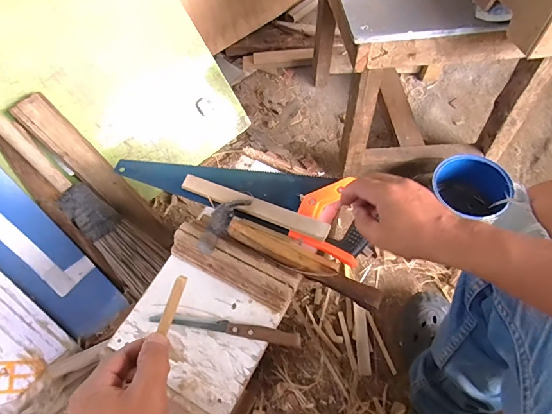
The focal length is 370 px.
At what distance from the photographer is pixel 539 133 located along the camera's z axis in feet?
3.136

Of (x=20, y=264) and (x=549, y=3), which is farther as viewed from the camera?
(x=20, y=264)

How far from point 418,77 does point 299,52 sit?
34.6cm

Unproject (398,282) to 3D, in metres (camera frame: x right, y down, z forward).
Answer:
(0.258, 0.158, 0.784)

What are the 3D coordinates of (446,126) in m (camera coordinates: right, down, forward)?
(0.437, -0.208, 0.960)

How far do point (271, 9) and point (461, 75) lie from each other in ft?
1.960

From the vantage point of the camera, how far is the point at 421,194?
0.381m

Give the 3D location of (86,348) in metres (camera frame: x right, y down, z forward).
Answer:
(-0.383, 0.285, 0.745)

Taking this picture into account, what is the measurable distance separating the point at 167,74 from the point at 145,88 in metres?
0.056

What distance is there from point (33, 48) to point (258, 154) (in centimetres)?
46.5

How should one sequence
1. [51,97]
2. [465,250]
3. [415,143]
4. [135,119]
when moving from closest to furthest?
[465,250] < [51,97] < [135,119] < [415,143]

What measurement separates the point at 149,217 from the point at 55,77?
1.041 feet

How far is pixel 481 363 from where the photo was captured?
1.699 ft

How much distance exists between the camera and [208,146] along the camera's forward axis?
85.6cm

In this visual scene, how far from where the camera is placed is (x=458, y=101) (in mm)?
1012

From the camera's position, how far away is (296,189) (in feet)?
1.787

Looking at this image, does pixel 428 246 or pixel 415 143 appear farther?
pixel 415 143

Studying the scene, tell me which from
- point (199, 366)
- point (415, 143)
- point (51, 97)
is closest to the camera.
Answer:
point (199, 366)

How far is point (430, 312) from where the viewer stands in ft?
2.309

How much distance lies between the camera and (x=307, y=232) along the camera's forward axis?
1.645 ft

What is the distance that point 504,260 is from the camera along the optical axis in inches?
12.76

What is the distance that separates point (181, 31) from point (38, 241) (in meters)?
0.515

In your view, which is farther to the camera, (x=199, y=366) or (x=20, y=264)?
(x=20, y=264)
